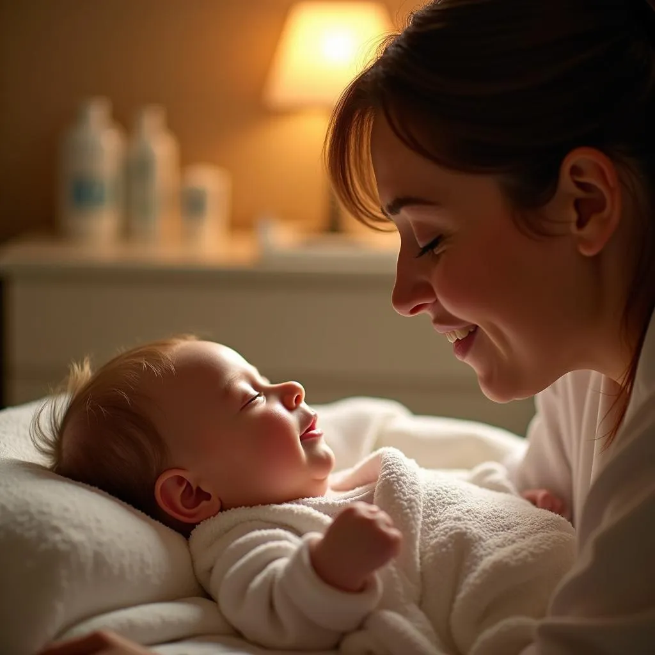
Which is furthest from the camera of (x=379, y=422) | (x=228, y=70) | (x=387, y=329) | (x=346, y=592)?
(x=228, y=70)

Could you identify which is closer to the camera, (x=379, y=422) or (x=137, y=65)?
(x=379, y=422)

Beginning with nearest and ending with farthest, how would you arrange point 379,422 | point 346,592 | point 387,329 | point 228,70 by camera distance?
point 346,592, point 379,422, point 387,329, point 228,70

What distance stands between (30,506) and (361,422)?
0.55 meters

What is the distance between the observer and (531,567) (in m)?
0.89

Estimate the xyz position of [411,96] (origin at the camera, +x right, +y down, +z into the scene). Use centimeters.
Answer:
(7, -20, 86)

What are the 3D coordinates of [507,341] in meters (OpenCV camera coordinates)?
(0.17, 0.01, 0.90)

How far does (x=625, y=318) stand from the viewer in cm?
87

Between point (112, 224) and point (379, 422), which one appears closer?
point (379, 422)

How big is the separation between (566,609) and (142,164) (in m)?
1.86

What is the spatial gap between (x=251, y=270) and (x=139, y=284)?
25 centimetres

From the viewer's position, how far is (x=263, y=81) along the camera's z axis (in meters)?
2.61

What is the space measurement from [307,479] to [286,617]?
0.72ft

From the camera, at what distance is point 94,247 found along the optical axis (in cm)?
235

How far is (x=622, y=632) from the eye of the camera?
2.35 feet

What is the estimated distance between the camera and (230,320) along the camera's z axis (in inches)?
85.0

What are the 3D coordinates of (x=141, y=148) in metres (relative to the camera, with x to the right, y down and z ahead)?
(-0.46, -0.44, 2.38)

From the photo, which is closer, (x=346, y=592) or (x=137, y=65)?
(x=346, y=592)

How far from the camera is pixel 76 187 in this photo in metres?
2.38

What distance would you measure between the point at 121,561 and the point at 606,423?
49cm

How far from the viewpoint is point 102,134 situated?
7.75 feet

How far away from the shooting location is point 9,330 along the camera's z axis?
217 cm

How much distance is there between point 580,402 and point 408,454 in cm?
27
